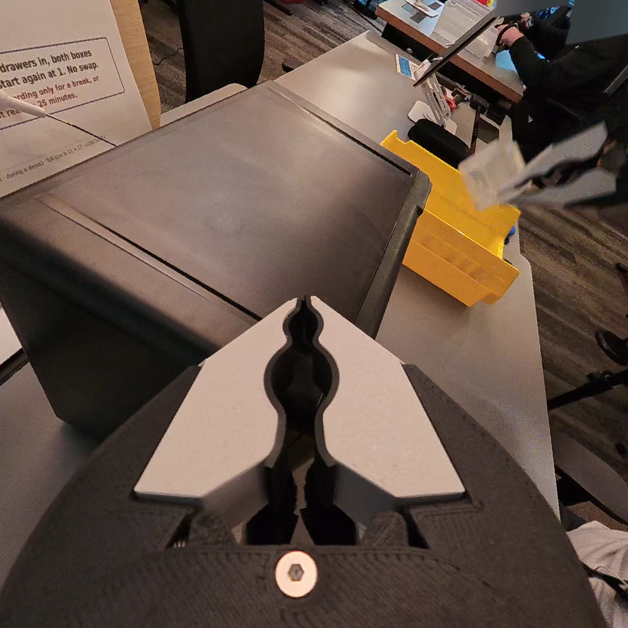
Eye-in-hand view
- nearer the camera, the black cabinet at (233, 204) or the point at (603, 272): The black cabinet at (233, 204).
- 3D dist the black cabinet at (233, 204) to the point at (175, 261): 52 millimetres.
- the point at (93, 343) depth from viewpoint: 149 millimetres.
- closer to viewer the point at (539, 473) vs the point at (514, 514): The point at (514, 514).
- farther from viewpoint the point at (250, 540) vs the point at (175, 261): The point at (250, 540).
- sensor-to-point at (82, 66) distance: 249 millimetres.
